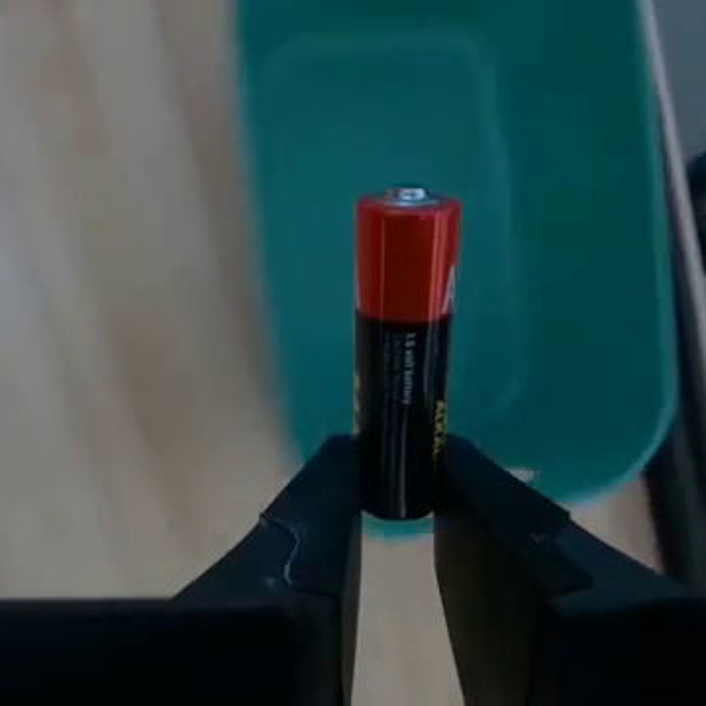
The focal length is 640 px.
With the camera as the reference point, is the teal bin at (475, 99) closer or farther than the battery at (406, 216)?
farther
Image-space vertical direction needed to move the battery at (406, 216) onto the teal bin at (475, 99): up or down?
up
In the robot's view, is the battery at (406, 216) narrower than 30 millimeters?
yes
